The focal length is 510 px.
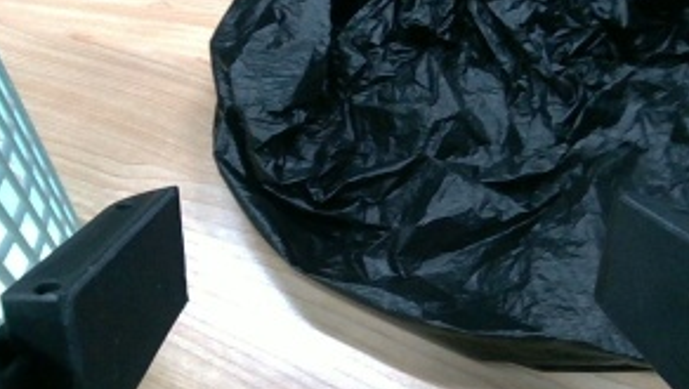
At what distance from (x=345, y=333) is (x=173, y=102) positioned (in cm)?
18.9

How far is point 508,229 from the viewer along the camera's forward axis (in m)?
0.201

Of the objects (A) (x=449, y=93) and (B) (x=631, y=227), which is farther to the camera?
(A) (x=449, y=93)

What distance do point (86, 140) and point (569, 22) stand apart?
26.6 cm

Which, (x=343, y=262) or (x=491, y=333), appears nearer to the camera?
(x=491, y=333)

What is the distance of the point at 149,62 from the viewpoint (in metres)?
0.344

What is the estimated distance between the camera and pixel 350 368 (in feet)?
0.620

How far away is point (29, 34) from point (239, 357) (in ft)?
1.103

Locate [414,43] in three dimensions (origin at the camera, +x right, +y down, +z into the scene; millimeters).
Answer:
(35, -76, 258)

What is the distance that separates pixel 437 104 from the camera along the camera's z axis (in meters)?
0.234

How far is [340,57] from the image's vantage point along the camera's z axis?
0.267 meters

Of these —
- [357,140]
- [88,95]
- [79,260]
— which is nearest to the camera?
[79,260]

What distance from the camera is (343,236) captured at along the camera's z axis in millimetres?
219

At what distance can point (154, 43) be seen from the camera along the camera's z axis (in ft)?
1.183

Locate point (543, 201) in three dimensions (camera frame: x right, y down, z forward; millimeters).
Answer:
(78, 3, 202)

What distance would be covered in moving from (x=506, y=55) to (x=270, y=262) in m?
0.148

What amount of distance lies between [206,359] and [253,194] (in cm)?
6.8

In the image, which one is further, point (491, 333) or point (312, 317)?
point (312, 317)

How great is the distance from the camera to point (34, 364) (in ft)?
0.209

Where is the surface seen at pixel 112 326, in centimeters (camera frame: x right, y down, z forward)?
(-3.3, 1.9, 7.2)

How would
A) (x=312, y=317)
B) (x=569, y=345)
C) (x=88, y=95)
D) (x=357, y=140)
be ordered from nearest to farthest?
(x=569, y=345)
(x=312, y=317)
(x=357, y=140)
(x=88, y=95)

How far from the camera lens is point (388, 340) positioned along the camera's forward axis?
19.5cm

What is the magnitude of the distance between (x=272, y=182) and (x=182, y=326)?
0.069 m
